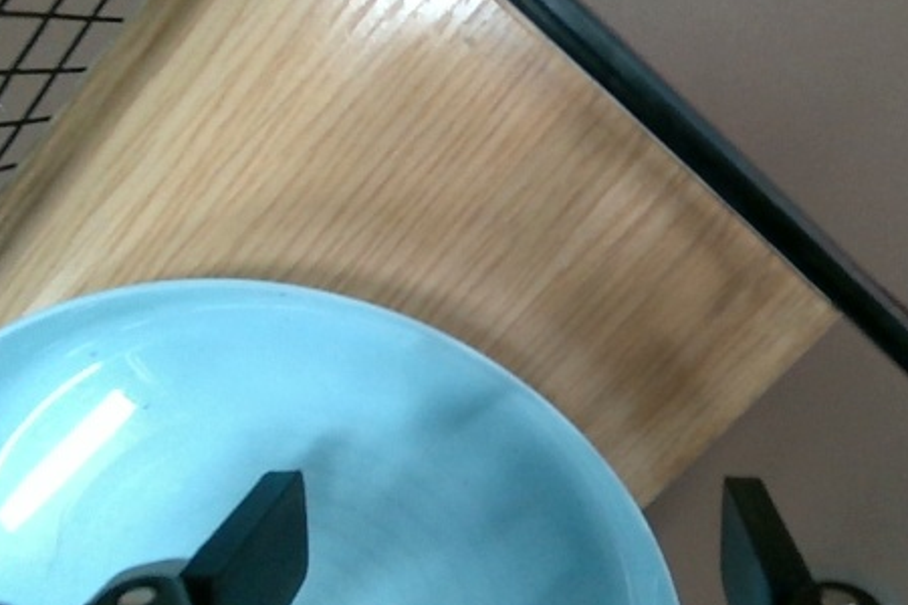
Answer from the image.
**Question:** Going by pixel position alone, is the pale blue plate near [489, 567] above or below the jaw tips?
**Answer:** below

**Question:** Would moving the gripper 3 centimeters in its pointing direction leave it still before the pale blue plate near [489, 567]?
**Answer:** no

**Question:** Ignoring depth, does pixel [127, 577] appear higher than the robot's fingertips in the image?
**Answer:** no

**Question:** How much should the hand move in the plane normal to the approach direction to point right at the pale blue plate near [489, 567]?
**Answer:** 0.8 centimeters to the left, 2.4 centimeters down

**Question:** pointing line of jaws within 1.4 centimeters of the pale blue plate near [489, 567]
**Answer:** no

